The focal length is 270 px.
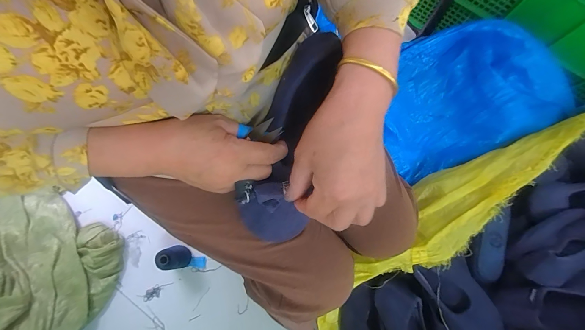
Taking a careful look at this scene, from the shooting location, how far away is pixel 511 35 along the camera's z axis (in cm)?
64.6

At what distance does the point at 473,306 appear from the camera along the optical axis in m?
0.538

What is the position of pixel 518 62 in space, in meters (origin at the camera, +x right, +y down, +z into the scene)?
(0.526, -0.238, 0.637)

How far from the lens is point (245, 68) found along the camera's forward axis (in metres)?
0.219

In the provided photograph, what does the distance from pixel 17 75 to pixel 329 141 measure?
0.663ft

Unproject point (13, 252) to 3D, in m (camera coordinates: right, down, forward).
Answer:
(-0.766, 0.240, 0.753)

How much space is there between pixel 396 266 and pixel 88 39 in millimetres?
513

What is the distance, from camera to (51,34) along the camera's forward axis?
0.512 feet

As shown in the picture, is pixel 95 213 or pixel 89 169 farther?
pixel 95 213

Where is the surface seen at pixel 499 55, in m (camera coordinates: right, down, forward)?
(0.496, -0.261, 0.656)

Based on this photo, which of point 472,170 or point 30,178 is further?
point 472,170

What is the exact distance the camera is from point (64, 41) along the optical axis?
0.526 feet

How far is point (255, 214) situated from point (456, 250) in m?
0.400

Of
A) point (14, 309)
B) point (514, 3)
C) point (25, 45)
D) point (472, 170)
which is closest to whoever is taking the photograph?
point (25, 45)

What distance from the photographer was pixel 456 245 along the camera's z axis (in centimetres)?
50.4

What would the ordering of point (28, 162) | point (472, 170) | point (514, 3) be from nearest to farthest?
point (28, 162)
point (472, 170)
point (514, 3)

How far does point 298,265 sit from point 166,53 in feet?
0.856

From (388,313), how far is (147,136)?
0.552 m

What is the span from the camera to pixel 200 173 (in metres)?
0.269

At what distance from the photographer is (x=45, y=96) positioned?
173 mm

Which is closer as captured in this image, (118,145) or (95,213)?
(118,145)

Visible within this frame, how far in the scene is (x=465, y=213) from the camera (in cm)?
52.8

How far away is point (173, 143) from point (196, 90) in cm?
7.5
